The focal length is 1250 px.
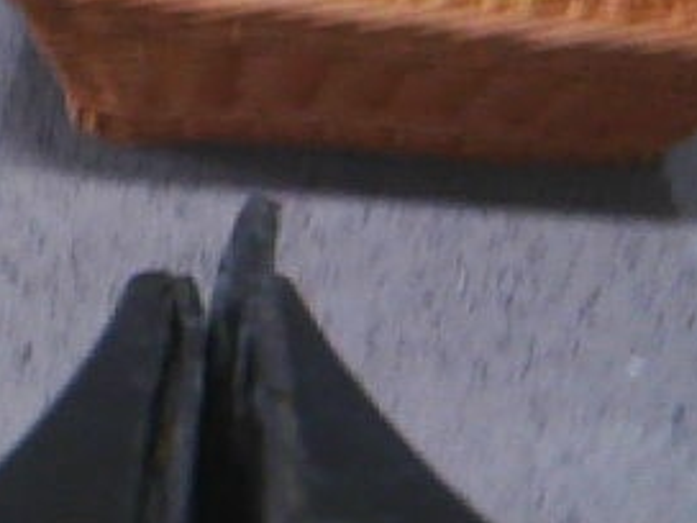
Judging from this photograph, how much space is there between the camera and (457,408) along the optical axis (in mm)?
283

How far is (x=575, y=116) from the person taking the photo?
340 mm

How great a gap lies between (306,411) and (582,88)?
24.9 centimetres

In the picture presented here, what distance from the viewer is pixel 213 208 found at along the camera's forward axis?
0.328 metres

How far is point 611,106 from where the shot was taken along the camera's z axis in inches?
13.26

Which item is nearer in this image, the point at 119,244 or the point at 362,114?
the point at 119,244

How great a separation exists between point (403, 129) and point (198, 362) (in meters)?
0.235

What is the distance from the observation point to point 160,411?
3.75 inches

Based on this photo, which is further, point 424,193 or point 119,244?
point 424,193

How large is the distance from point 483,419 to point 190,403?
181mm

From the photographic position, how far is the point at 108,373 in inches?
3.93

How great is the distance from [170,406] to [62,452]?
0.59 inches

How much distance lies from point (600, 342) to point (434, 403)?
4.9cm

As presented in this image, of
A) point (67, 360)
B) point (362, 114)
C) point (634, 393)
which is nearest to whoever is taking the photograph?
point (67, 360)

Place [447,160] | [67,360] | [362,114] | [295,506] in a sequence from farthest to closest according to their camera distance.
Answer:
[447,160] → [362,114] → [67,360] → [295,506]

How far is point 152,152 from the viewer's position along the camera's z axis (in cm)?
34.4

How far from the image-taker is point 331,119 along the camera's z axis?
0.337 meters

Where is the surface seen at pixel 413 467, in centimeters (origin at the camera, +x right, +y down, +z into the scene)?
(0.4, 1.4, 8.8)

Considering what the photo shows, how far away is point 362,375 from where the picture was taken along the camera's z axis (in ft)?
0.941

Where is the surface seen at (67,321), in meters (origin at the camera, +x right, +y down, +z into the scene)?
(-0.063, 0.014, 0.285)

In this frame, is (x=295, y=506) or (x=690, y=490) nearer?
(x=295, y=506)

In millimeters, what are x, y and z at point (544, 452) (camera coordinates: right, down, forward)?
(40, 39, 278)
